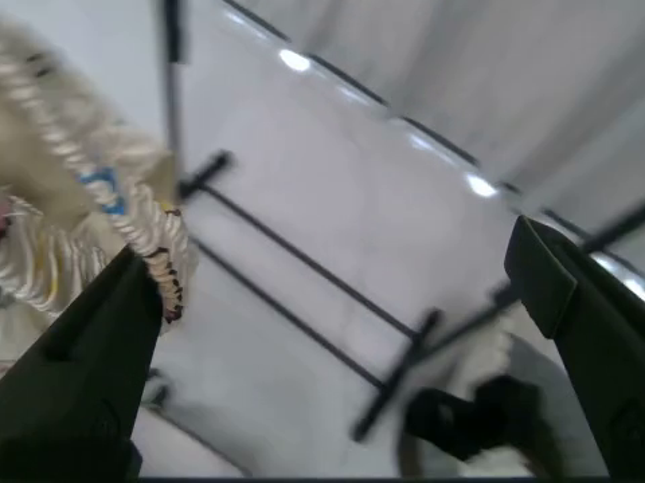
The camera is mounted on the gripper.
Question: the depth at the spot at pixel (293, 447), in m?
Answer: 0.959 m

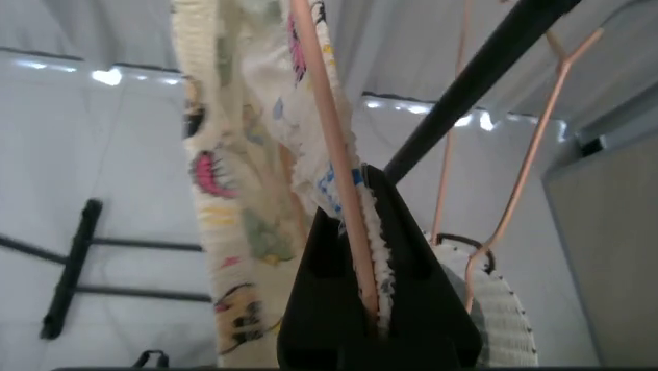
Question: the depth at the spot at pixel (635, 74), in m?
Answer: 1.310 m

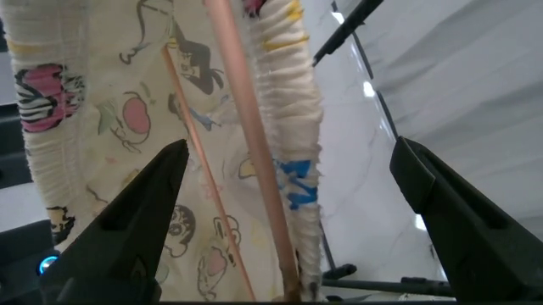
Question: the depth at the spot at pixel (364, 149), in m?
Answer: 1.424 m

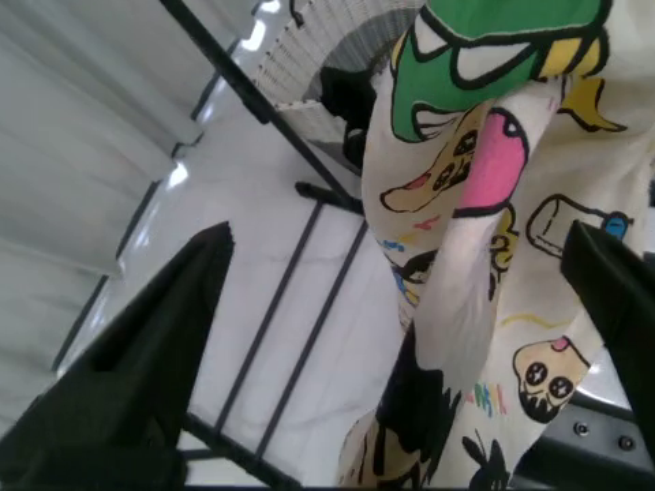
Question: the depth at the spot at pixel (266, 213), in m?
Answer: 1.411 m

